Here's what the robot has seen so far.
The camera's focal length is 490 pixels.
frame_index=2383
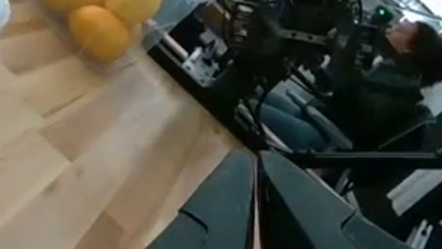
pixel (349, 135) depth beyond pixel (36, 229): 179 centimeters.
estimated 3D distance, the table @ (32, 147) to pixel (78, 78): 16 centimeters.
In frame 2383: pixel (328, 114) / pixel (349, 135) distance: 13 centimeters.
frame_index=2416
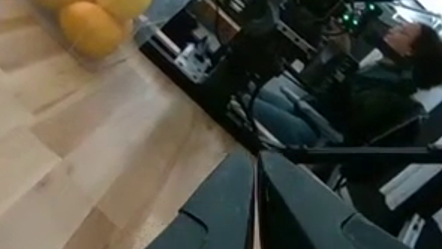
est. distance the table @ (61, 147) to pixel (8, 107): 5 centimeters.
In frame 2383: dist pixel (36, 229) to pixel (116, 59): 30 centimeters.
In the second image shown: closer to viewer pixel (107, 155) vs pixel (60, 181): Pixel (60, 181).
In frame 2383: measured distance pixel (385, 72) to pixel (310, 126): 38 centimeters.
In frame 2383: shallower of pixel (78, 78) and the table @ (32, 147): The table @ (32, 147).
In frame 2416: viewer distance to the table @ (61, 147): 40 centimeters.
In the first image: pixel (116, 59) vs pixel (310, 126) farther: Pixel (310, 126).
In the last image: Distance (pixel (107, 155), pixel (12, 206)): 14 centimeters.
